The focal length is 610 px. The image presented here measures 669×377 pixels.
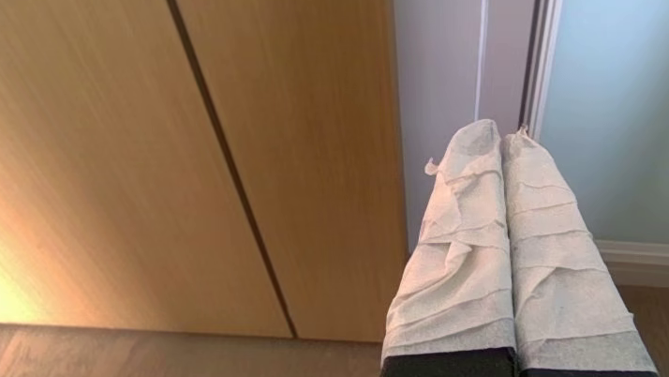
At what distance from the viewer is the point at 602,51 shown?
595 mm

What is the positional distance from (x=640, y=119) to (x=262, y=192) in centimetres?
42.5

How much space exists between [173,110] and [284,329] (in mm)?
401

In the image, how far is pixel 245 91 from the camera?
1.705ft

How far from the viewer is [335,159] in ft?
1.86

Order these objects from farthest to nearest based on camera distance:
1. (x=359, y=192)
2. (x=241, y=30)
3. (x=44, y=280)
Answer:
1. (x=44, y=280)
2. (x=359, y=192)
3. (x=241, y=30)

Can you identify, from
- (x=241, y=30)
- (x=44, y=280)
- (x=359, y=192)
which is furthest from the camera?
(x=44, y=280)

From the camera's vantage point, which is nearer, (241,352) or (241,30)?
(241,30)

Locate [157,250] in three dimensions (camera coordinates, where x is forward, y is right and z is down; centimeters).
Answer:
(73.4, -19.4, 6.9)

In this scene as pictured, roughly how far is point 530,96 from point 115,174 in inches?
17.19

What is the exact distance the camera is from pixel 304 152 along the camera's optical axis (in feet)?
1.86

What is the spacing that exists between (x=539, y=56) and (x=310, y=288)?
380mm

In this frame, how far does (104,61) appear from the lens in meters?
0.52

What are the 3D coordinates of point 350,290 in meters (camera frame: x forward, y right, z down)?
(0.750, 0.023, 0.122)

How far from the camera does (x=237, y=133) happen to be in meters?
0.56

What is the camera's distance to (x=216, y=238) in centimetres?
69.9

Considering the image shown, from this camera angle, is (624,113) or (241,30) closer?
(241,30)

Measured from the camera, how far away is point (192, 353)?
0.90m

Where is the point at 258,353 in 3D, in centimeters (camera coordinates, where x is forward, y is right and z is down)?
(88.9, -10.1, 22.8)

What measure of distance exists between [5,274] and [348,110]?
548mm

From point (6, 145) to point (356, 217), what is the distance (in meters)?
0.33

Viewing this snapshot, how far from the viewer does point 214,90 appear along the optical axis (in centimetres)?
52.3

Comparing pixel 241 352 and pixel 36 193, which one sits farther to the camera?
pixel 241 352
